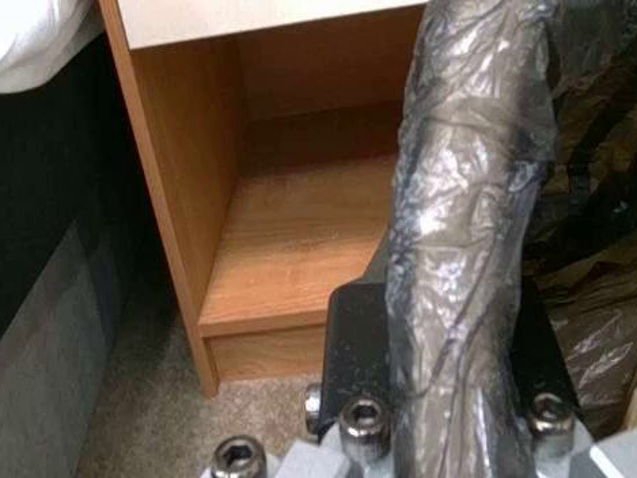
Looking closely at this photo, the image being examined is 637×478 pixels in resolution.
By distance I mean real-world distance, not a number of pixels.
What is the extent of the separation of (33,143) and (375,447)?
43.5cm

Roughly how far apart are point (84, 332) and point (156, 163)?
170mm

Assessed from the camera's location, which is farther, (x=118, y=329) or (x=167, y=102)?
(x=118, y=329)

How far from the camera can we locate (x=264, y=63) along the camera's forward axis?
82.1cm

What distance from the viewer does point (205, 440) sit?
609 millimetres

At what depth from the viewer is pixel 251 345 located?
24.64 inches

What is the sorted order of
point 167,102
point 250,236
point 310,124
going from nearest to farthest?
point 167,102 < point 250,236 < point 310,124

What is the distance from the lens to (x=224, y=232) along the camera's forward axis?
27.34 inches

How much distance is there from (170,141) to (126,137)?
0.297 feet

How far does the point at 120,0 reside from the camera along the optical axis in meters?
0.48

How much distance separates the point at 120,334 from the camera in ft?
2.33

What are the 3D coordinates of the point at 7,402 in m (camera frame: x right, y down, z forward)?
(-0.218, 0.086, 0.484)

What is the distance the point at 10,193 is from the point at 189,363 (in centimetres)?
26.0

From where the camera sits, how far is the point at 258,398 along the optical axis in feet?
2.06

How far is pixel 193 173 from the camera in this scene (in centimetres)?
61.8

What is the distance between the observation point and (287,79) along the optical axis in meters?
0.83

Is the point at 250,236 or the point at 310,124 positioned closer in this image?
the point at 250,236

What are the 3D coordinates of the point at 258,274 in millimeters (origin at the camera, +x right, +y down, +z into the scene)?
(-56, 25, 639)

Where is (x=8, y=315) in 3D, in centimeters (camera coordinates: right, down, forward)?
(-20.4, 3.8, 45.3)

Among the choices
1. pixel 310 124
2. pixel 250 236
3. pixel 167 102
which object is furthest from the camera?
pixel 310 124

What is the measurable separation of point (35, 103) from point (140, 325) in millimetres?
277
